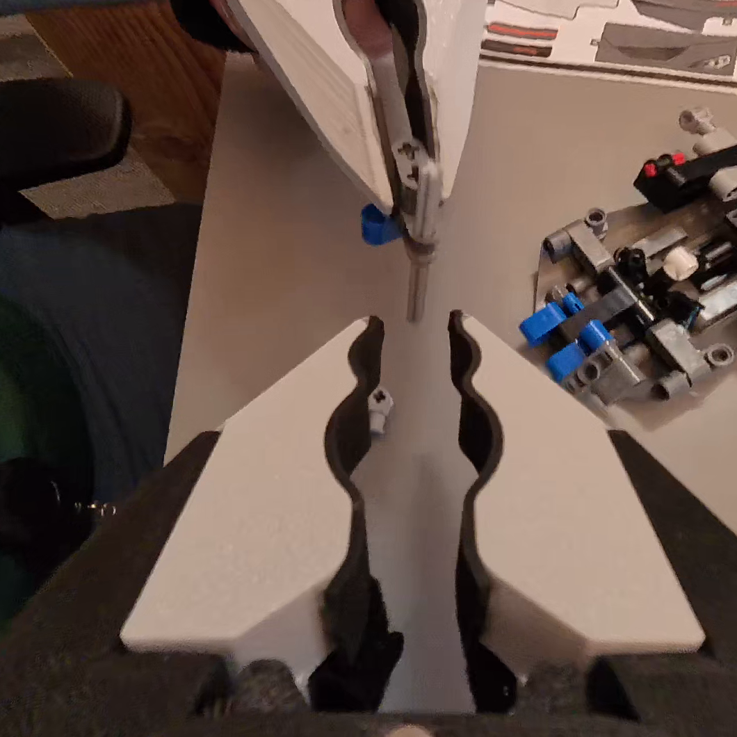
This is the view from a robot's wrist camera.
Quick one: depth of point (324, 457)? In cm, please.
Roughly 8.9 centimeters.
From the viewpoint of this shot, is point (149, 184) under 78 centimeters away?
No.
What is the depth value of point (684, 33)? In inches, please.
Roughly 9.2 inches.
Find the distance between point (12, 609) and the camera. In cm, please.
Roughly 20.8 centimeters.
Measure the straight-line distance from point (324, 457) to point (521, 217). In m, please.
Roughly 0.166 meters.
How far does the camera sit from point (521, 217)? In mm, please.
Roughly 220 millimeters.
